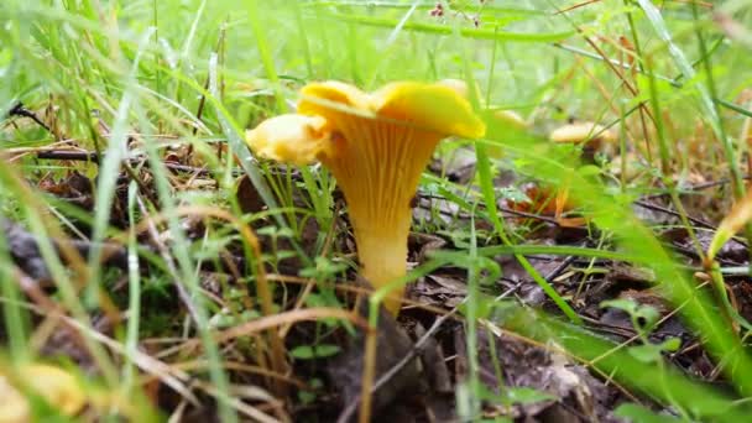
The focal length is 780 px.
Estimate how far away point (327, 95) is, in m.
0.22
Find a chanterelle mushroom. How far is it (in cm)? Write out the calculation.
Location: (370, 156)
Opposite edges: (338, 82), (397, 309)
Apparent size = √((397 − 338)² + (309 − 82)²) = 235 px
Physical size ≈ 7.0 cm
Distance from the camera = focal length × physical size ÷ apparent size = 780 × 7.0 ÷ 235 = 23.2 cm
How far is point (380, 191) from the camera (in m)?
0.24
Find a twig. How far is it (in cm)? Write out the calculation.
Location: (27, 114)
Opposite edges: (12, 106), (51, 130)
Apparent size = √((51 − 12)² + (130 − 106)²) = 46 px
Physical size ≈ 1.7 cm
Distance from the camera = focal length × physical size ÷ apparent size = 780 × 1.7 ÷ 46 = 28.8 cm
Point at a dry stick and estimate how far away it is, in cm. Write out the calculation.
Location: (97, 158)
Opposite edges: (37, 152), (209, 172)
Apparent size = √((209 − 37)² + (172 − 152)²) = 173 px
Physical size ≈ 6.0 cm
Distance from the camera = focal length × physical size ÷ apparent size = 780 × 6.0 ÷ 173 = 27.1 cm
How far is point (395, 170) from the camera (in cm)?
24.1
